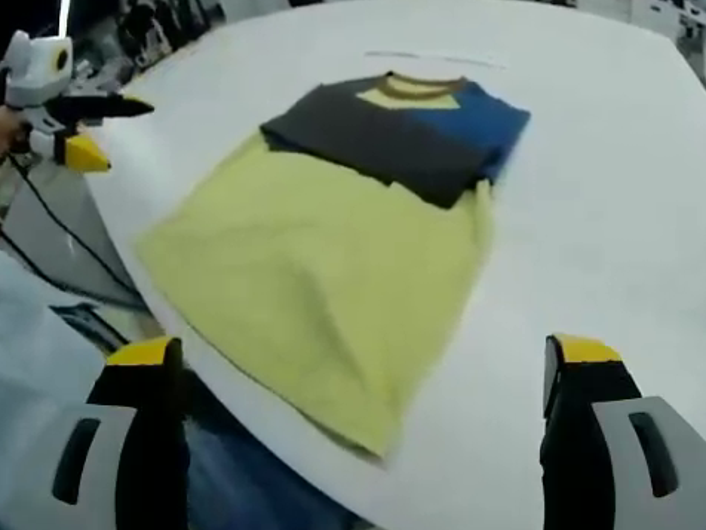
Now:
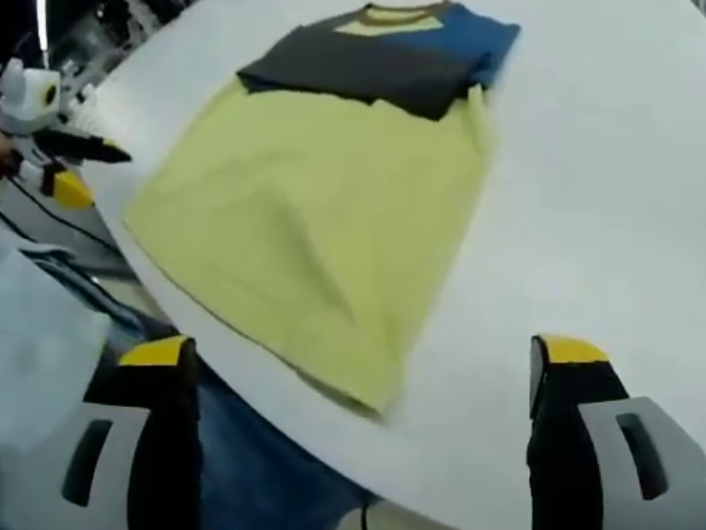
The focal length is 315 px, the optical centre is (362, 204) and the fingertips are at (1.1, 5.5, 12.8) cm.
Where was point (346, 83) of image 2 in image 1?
[365, 160]
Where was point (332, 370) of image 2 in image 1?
[339, 419]
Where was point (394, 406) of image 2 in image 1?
[395, 452]
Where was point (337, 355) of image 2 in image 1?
[345, 408]
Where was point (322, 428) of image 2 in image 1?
[327, 465]
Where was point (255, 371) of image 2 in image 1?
[269, 416]
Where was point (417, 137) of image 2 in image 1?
[426, 225]
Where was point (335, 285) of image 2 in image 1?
[347, 349]
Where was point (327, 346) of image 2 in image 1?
[335, 400]
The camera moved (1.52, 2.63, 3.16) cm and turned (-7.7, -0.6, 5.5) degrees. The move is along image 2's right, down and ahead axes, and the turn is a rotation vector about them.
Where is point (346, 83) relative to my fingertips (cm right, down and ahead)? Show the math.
In image 1: (365, 160)
Lens distortion: too large to triangulate
Depth by eye ~ 29.5 cm
Right of the camera ~ -1.6 cm
Down from the camera ~ -11.9 cm
Offset = (right, down, depth) - fingertips = (-1.6, -11.9, 29.5) - (1.1, 5.5, 12.8) = (-2.7, -17.4, 16.7) cm
If I closed now, would that point be between the fingertips? no
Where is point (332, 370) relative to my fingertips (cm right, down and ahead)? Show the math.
In image 1: (339, 419)
Lens distortion: too large to triangulate
Depth by eye ~ 14.6 cm
Right of the camera ~ -1.5 cm
Down from the camera ~ 8.5 cm
Offset = (right, down, depth) - fingertips = (-1.5, 8.5, 14.6) - (1.1, 5.5, 12.8) = (-2.6, 3.0, 1.8) cm
If I closed now, would that point be between the fingertips? no
